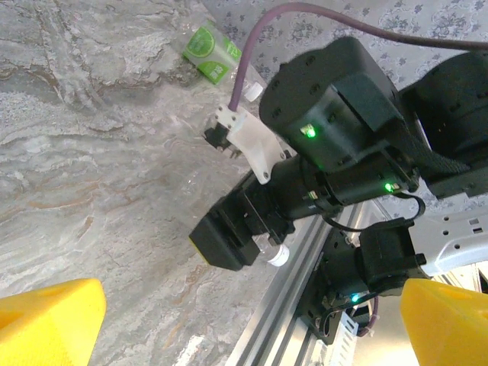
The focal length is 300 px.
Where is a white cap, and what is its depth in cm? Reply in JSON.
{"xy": [282, 255], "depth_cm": 39.2}
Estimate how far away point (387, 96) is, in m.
0.169
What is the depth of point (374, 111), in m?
0.171
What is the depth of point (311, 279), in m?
0.434
